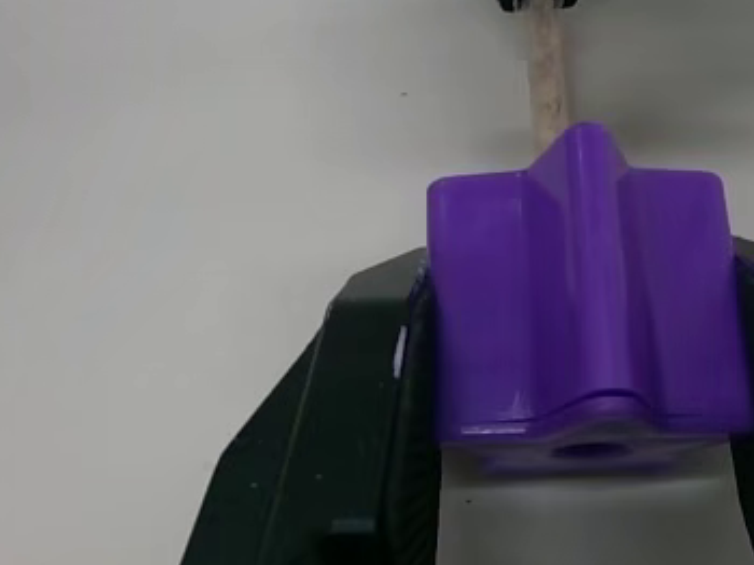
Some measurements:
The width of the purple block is 3 cm.
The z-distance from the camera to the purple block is 7 cm.
